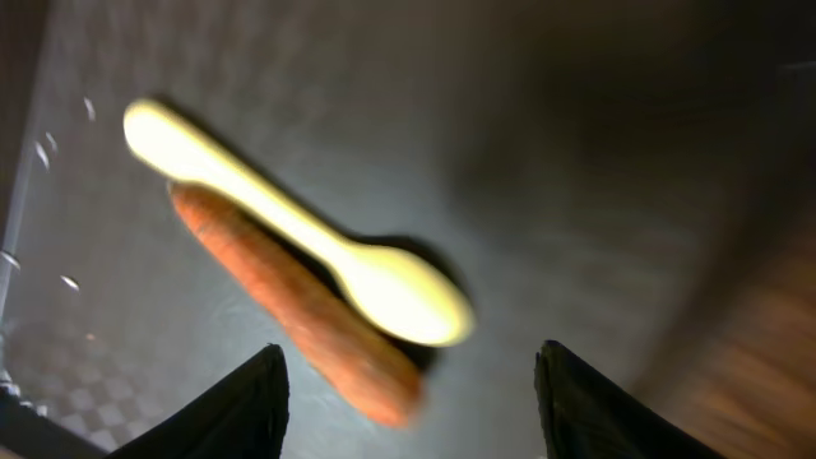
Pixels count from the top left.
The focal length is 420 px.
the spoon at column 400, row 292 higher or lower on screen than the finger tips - higher
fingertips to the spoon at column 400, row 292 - 68 millimetres
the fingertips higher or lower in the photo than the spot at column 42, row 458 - higher
